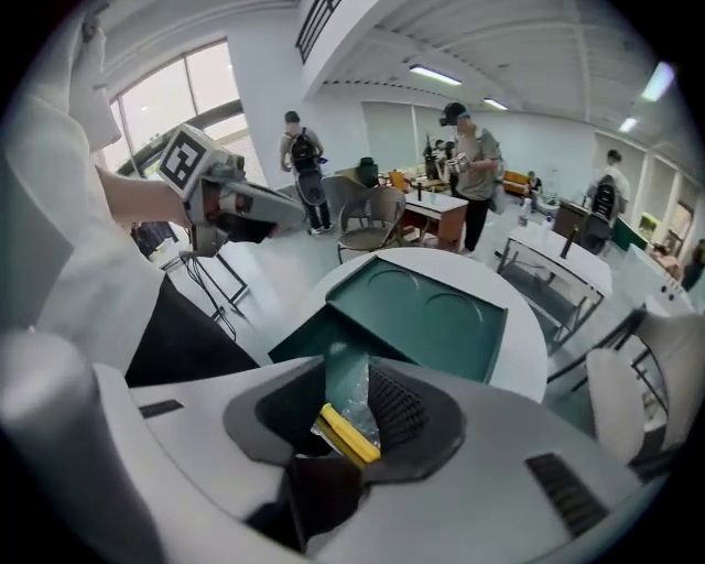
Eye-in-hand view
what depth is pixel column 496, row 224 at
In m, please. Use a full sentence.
Judging by eye, pixel column 496, row 224 is 2.39 metres from the camera.

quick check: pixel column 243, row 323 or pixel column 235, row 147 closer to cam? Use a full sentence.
From the camera's viewpoint, the closer of pixel column 243, row 323 and pixel column 235, row 147 is pixel column 243, row 323.

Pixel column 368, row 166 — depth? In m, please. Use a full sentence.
Pixel column 368, row 166 sits 3.56 metres from the camera.

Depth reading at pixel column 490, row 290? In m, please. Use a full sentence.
The camera is separated from pixel column 490, row 290 by 0.32 metres.

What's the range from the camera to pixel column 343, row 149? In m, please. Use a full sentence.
In this image, the depth of pixel column 343, row 149 is roughly 3.32 metres.

